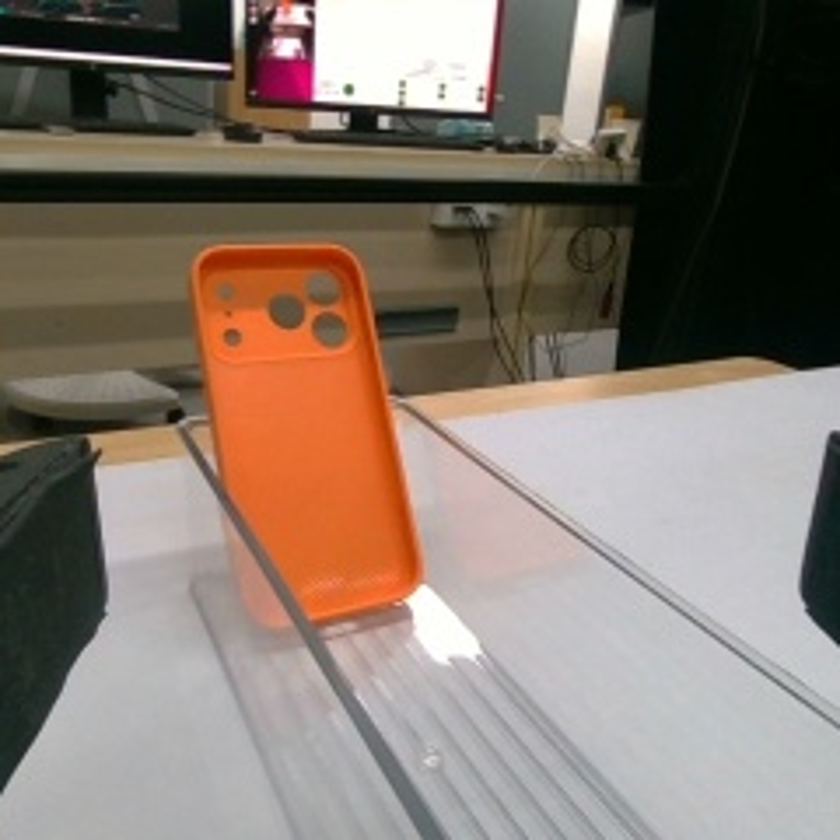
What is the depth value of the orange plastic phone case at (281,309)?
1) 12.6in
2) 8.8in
1

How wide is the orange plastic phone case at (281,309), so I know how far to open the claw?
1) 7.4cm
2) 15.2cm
1

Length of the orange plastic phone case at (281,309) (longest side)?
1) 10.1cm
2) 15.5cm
2

